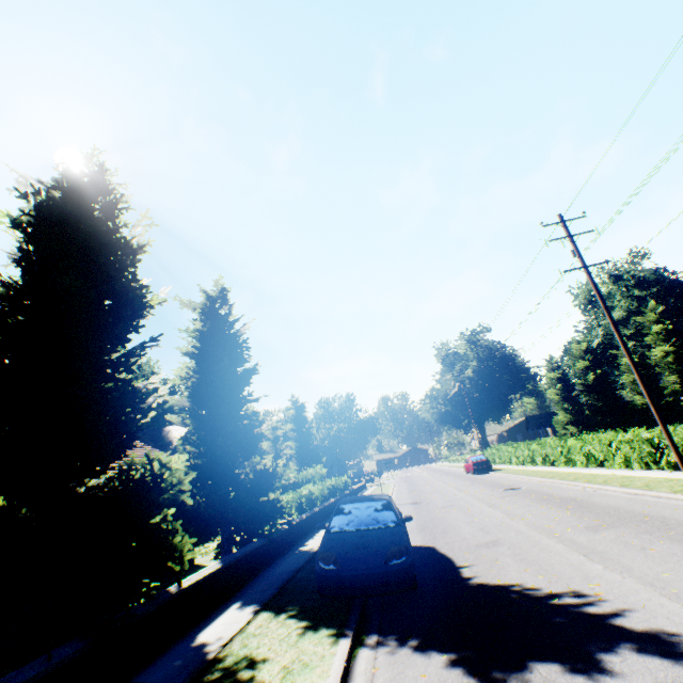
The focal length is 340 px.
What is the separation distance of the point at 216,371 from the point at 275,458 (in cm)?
6491

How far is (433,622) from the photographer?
5.21 meters

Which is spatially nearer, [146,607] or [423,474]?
[146,607]

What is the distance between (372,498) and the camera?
28.0ft

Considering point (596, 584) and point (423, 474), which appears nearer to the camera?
point (596, 584)

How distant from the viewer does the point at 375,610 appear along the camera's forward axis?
604cm

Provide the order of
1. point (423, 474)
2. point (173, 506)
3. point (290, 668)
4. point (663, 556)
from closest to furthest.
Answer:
point (290, 668), point (663, 556), point (173, 506), point (423, 474)

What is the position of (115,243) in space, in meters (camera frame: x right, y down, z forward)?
(-5.24, -2.27, 7.92)

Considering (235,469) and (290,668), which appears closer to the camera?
(290,668)

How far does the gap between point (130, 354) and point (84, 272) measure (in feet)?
6.12

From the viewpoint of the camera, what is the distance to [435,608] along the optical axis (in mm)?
5664

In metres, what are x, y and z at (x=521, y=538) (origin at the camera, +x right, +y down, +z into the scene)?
(4.61, 5.04, 8.75)

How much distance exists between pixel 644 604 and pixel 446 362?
208 ft

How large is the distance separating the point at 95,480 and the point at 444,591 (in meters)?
7.59

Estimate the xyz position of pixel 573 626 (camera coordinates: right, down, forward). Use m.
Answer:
(2.99, 3.68, 4.40)

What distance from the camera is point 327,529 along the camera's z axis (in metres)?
7.65

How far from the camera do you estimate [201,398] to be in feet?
39.8

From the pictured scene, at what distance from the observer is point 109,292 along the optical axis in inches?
300

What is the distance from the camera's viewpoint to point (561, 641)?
4.14 meters

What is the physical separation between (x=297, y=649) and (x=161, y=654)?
247cm

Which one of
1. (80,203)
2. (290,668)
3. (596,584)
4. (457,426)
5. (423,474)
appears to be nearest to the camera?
(290,668)

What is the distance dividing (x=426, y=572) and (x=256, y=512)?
6.59 m

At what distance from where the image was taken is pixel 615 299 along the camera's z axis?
2096 inches
